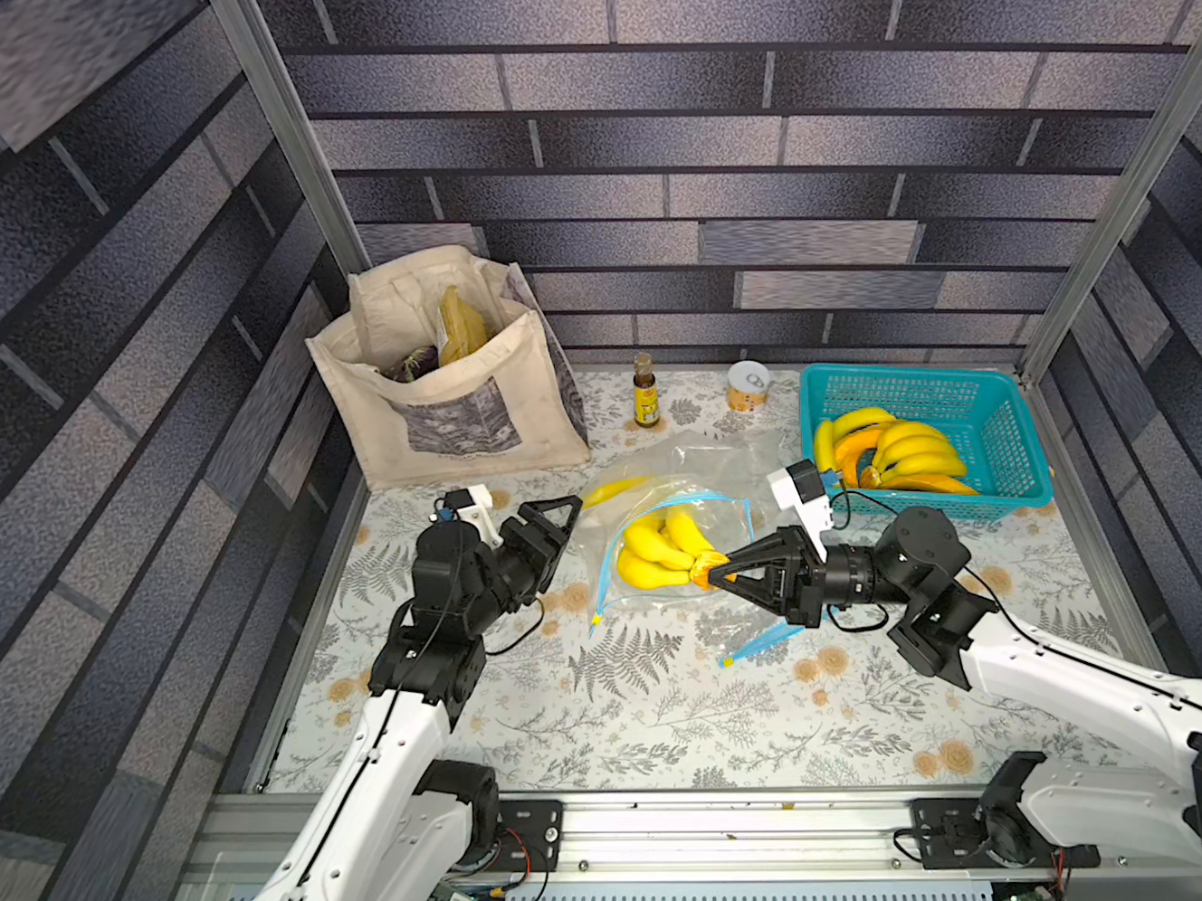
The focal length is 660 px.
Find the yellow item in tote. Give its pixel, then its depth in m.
(467, 327), 0.969 m
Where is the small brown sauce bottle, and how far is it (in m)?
(646, 384), 1.075 m
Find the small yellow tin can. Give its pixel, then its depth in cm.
(747, 380), 113.7 cm
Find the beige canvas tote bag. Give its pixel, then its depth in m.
(443, 365), 0.851 m
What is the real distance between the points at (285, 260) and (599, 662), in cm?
70.7
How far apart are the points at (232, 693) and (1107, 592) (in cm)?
119.9
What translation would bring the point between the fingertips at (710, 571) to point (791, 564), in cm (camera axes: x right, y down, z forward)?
7.6, -1.3, -2.6
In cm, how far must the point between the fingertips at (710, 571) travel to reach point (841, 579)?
12.6
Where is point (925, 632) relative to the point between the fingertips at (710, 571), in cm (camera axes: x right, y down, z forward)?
19.7, 4.8, -3.9
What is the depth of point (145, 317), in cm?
66.8
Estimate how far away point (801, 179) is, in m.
0.992
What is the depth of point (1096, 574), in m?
0.991
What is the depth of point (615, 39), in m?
0.840
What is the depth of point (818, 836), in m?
0.778
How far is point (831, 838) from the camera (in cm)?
78.7
